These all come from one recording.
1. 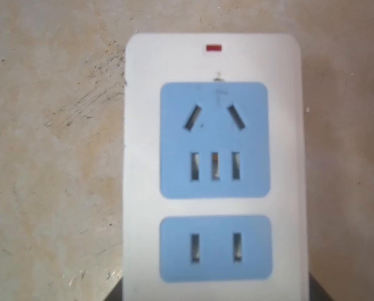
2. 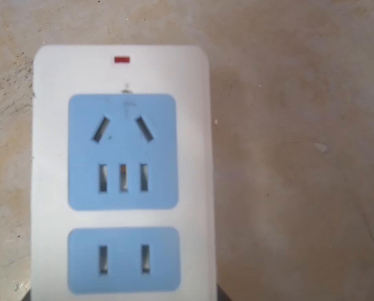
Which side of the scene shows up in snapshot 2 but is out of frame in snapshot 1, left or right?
right
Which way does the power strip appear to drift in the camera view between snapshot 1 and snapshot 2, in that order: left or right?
left
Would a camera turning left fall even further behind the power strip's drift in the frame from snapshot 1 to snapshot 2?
no
